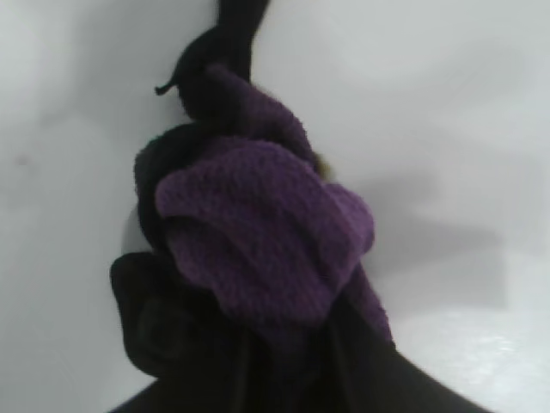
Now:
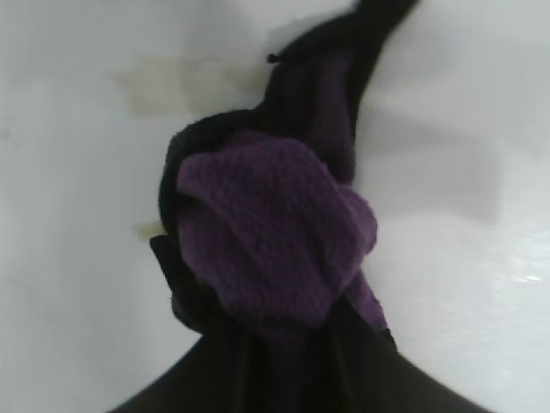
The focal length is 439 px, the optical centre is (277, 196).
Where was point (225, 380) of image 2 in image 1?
on the gripper
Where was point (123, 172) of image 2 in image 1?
hidden
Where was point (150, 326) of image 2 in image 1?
hidden
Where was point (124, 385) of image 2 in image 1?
out of view
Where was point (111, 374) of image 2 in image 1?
out of view
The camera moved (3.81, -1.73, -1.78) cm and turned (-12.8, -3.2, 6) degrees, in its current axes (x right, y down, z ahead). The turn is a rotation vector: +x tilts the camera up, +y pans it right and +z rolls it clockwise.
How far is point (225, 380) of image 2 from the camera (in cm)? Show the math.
In image 1: it moves with the camera, so can't triangulate
Depth: about 7.2 cm
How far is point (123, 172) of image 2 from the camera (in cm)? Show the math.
In image 1: hidden, so can't triangulate
Depth: about 16.2 cm
